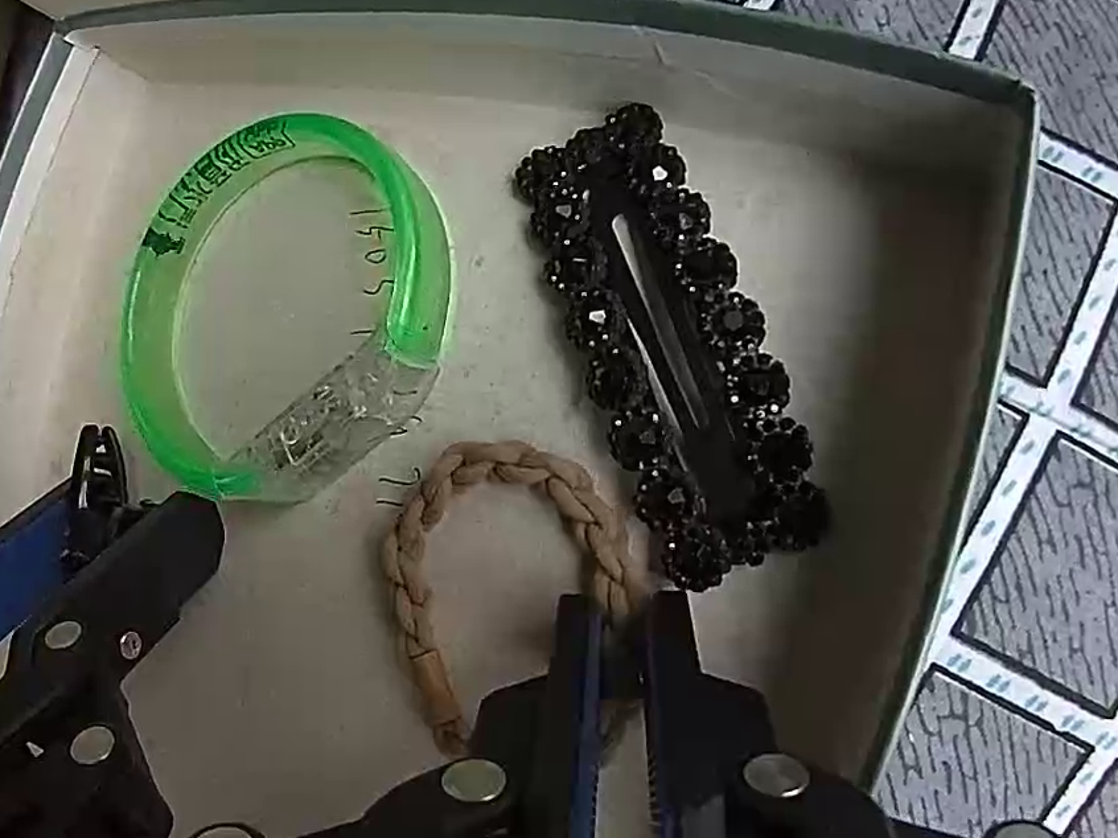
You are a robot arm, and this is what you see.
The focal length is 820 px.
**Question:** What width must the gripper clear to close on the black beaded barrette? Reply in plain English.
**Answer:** A grasp on the black beaded barrette requires a jaw opening of about 3.0 centimeters.

